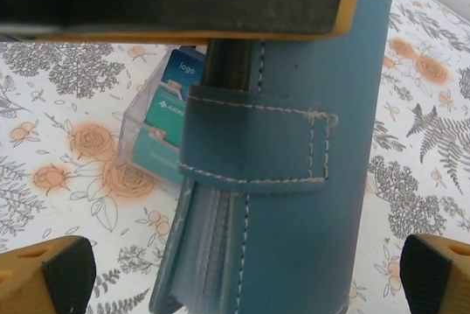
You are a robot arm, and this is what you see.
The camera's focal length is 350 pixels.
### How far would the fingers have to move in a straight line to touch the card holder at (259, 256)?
0.011 metres

